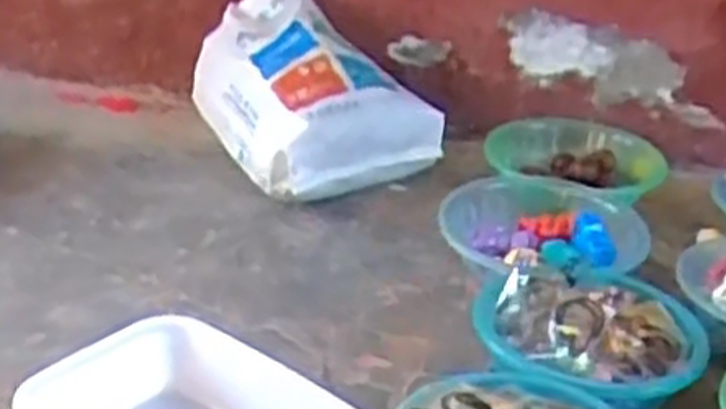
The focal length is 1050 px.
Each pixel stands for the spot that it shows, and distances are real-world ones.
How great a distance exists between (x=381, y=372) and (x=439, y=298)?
200mm

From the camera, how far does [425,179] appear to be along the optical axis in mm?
1556

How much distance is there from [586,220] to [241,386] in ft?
1.822

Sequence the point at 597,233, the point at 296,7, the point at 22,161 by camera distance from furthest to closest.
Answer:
the point at 296,7
the point at 22,161
the point at 597,233

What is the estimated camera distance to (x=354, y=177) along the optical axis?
1.508m

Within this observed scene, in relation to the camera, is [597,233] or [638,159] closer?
[597,233]

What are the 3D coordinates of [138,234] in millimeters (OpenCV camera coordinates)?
(-298, 40, 1373)

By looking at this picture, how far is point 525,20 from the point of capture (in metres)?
1.617

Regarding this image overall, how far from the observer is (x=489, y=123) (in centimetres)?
176.0

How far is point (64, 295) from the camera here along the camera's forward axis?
1215mm

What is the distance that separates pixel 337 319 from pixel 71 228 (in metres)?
0.394

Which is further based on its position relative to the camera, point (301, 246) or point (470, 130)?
point (470, 130)

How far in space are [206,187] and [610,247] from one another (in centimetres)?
59.3

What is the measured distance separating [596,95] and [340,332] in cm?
69.6

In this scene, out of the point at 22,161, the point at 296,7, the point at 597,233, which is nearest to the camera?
the point at 597,233

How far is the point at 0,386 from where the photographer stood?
1051 mm

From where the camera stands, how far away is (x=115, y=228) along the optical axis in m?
1.375

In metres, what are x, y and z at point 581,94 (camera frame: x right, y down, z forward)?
(0.338, -0.171, 1.664)

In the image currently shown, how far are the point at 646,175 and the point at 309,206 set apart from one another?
1.651 feet

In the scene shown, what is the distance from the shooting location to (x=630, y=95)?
165.4cm

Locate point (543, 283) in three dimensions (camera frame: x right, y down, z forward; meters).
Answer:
(0.187, 0.083, 1.099)

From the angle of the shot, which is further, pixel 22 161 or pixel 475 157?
pixel 475 157

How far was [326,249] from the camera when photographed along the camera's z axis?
139.9 cm
